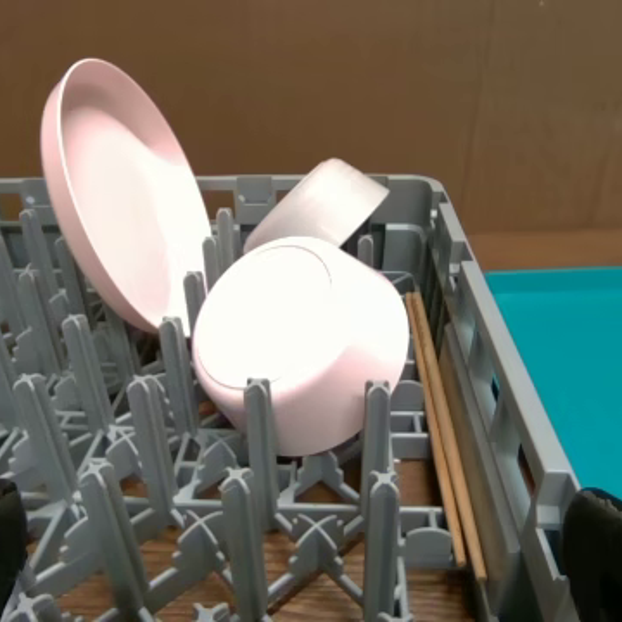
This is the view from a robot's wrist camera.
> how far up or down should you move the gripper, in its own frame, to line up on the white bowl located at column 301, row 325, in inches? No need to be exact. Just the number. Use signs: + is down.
2
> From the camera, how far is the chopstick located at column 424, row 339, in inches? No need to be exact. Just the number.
15
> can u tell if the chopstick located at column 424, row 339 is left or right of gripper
right
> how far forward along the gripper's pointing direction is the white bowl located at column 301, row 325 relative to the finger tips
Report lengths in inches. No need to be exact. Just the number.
6
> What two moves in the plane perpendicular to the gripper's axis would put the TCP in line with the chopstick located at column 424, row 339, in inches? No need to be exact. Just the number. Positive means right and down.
3, 4
